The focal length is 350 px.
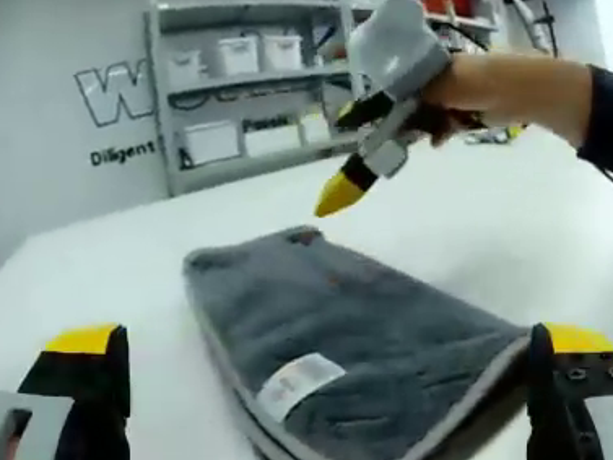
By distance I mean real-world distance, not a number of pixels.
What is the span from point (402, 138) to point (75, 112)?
8.798ft

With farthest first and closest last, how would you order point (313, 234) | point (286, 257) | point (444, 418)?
1. point (313, 234)
2. point (286, 257)
3. point (444, 418)

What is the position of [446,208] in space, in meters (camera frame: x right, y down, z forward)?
(0.224, -0.030, 0.523)

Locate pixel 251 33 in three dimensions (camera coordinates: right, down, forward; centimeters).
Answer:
(-50.2, -167.6, 260.3)

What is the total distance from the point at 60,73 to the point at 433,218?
2.742 meters

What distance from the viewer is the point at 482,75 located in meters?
0.220

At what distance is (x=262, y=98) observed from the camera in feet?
9.351

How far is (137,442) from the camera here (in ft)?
0.596

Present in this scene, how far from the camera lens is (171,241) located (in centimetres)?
60.8

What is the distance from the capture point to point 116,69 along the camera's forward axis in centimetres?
216.8

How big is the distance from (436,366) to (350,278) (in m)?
0.151

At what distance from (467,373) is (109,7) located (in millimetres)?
3049

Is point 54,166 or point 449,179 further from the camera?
point 54,166

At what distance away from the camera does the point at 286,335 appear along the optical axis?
244mm

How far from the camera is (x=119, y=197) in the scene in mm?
2397

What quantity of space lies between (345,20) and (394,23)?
8.656ft

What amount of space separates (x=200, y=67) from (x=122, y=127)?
2.633 ft

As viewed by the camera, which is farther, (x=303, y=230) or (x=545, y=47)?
(x=545, y=47)

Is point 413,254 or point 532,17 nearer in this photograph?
point 413,254

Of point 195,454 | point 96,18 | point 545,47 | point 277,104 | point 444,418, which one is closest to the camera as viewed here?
point 444,418

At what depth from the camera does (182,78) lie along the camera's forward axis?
2.044 m

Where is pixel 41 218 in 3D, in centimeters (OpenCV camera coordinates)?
(-199.8, 0.7, 203.7)

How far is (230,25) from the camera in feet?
8.030
